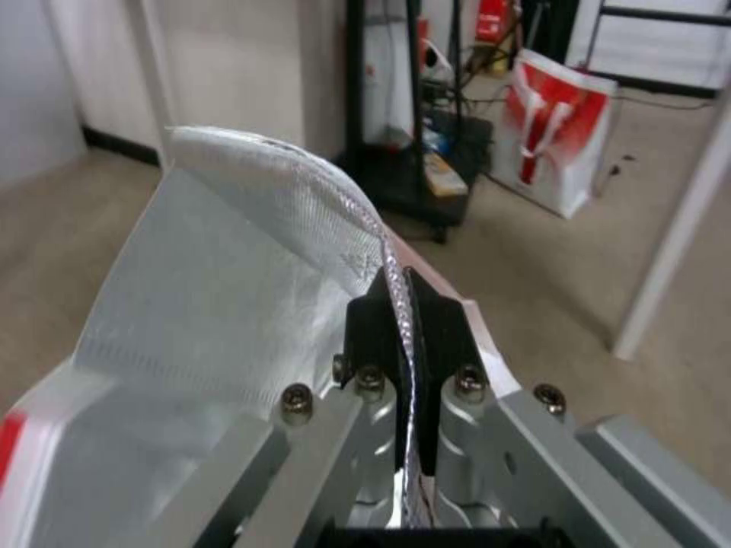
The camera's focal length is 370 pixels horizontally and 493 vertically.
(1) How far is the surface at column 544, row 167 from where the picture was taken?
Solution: 115.6 centimeters
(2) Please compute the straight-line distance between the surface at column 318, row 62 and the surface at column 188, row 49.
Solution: 37.0 centimeters
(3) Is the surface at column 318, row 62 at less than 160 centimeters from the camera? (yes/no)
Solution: yes
